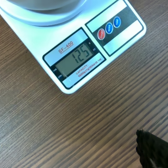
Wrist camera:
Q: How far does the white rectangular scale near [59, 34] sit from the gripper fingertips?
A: 143 millimeters
